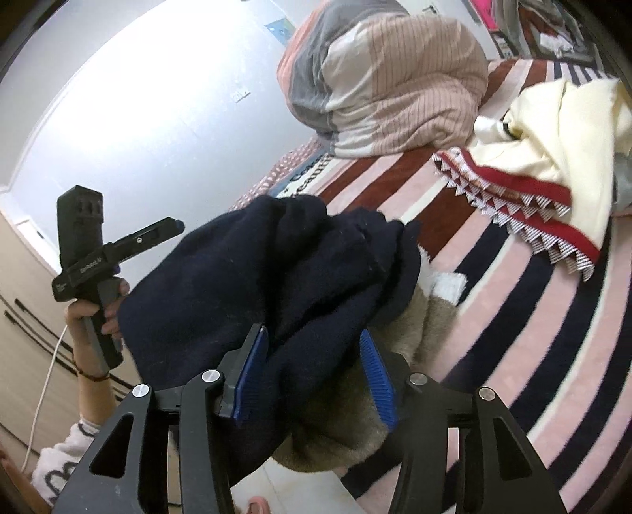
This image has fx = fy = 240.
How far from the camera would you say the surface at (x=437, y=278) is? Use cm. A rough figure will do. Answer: 22
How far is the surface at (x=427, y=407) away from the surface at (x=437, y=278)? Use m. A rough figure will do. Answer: 0.19
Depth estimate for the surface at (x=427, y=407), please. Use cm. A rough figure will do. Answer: 6
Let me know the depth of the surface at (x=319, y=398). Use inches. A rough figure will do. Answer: 6
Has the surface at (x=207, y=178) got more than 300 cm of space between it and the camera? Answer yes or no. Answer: no
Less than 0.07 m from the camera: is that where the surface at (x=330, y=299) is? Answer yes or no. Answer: no
